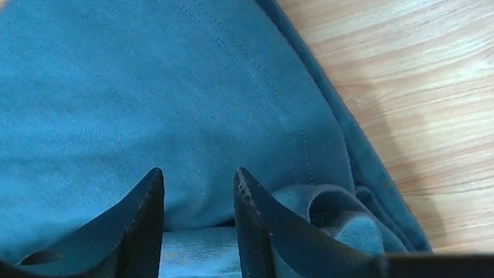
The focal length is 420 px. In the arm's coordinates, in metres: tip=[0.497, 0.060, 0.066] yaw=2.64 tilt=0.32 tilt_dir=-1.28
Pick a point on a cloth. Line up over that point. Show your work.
Cloth: at (145, 52)
Going straight down, the gripper lands at: (220, 114)
Gap right in the picture ~ -0.030 m
Gap up in the picture ~ 0.027 m
Picture right, in the arm's axes = (cos(yaw), sin(yaw)) = (cos(2.64), sin(2.64)) = (-0.877, 0.481)
Picture up, in the arm's axes = (-sin(yaw), cos(yaw)) = (-0.481, -0.877)
Move = gap right * picture right + gap up * picture up = -0.030 * (-0.877, 0.481) + 0.027 * (-0.481, -0.877) = (0.013, -0.038) m
Target = tip + move = (0.497, 0.060) + (0.013, -0.038) = (0.510, 0.022) m
Distance to move = sqrt(0.013**2 + (-0.038)**2) = 0.040 m
Lined up to begin with (within 0.02 m)? 0.040 >= 0.02, so no
